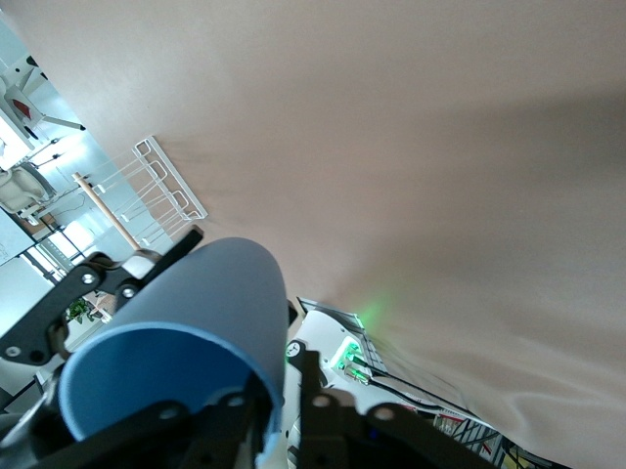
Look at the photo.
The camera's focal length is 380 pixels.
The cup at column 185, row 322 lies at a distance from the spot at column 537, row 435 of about 77.8 centimeters.
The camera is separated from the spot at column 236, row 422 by 10.6 centimeters.
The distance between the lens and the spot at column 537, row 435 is 66.7 centimeters.
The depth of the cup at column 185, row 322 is 11.1 centimeters.
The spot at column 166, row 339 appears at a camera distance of 18.3 centimeters.
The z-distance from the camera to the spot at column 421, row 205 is 49.4 centimeters.
